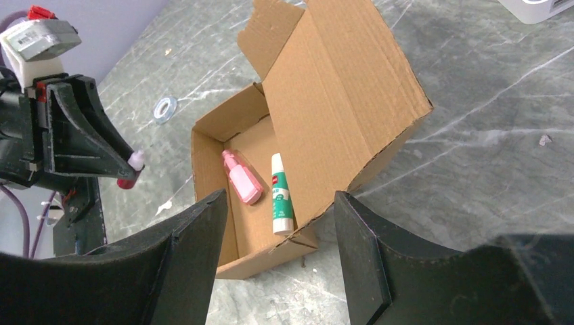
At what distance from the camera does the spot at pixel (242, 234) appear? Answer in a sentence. It's 0.315 m away.
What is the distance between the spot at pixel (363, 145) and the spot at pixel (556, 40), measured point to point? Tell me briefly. About 0.199 m, straight-line.
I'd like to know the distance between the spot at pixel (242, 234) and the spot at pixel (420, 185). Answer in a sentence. They're about 0.185 m apart.
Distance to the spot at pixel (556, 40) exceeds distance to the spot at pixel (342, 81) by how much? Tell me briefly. 0.036 m behind.
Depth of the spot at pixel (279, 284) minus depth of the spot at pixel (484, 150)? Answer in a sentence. The spot at pixel (279, 284) is 0.045 m farther back.
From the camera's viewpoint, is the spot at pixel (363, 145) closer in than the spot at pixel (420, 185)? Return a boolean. true
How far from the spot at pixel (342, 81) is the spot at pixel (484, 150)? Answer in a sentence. That's roughly 0.130 m.
